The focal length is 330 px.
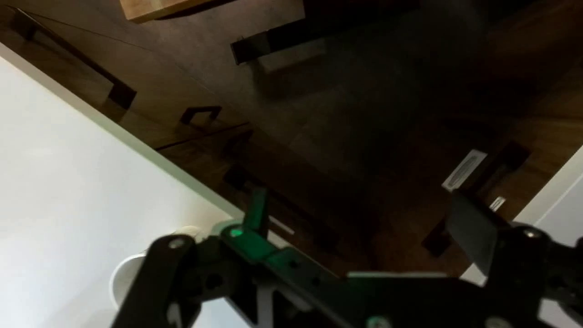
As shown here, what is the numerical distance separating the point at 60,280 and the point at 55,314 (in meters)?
0.057

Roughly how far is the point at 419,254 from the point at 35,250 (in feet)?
2.022

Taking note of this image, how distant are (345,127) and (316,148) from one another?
137mm

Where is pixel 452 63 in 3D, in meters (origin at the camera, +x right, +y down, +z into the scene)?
(0.568, -0.368, 1.204)

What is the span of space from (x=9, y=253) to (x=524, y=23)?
124.7cm

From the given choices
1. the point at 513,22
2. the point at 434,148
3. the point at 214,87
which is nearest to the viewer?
the point at 434,148

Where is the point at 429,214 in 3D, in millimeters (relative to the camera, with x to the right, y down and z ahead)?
(275, 100, 682)

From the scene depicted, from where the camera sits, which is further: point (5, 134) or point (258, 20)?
point (258, 20)

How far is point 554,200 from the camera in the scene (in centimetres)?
42.6

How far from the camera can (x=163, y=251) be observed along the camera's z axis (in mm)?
103

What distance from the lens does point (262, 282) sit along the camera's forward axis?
94 millimetres

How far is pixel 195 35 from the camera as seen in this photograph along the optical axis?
4.217 ft

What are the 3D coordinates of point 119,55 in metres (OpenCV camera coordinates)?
(-0.437, -0.275, 0.835)

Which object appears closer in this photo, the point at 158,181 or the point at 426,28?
the point at 158,181

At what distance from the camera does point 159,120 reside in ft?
1.969

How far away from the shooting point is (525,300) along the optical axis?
0.255 ft

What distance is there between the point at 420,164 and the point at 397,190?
96mm

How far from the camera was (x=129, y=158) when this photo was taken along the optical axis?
44.2 centimetres

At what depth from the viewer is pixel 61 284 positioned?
485 millimetres

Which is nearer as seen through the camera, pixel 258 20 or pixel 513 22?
pixel 513 22

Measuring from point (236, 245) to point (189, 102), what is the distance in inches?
33.05

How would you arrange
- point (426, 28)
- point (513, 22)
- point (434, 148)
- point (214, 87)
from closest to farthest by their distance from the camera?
point (434, 148)
point (513, 22)
point (426, 28)
point (214, 87)

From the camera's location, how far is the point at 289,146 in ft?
4.259
